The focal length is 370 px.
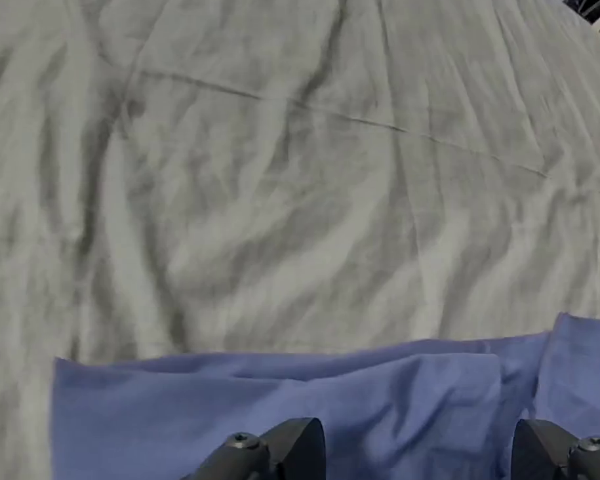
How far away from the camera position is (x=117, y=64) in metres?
0.239

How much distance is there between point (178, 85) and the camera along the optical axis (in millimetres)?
245

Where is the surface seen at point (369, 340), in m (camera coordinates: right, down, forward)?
(0.039, 0.058, 0.210)

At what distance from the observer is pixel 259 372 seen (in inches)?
6.96

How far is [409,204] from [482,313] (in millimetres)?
96

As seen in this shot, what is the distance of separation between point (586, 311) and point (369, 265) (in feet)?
0.768

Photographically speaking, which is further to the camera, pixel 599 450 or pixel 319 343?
pixel 319 343

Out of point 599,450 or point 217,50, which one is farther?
point 217,50

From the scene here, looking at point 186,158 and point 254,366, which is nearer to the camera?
point 254,366

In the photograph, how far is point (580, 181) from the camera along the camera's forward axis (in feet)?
1.193

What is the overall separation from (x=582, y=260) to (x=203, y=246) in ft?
1.154

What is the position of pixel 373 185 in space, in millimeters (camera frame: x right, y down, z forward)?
(50, -38, 258)

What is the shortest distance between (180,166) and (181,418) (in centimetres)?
13.9

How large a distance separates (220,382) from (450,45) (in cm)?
42.2

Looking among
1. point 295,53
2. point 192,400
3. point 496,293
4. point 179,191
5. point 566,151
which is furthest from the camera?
point 566,151

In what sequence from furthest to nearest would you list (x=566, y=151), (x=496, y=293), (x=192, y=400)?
(x=566, y=151)
(x=496, y=293)
(x=192, y=400)

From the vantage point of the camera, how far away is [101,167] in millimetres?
207

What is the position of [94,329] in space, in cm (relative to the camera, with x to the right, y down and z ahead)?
(-10.7, 4.2, 17.3)

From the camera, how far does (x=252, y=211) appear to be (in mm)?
224

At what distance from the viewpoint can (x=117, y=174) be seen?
20.9 centimetres

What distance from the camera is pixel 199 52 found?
0.263 m

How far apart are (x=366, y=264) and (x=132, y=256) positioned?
0.137m

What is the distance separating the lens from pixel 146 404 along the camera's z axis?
16.1 centimetres
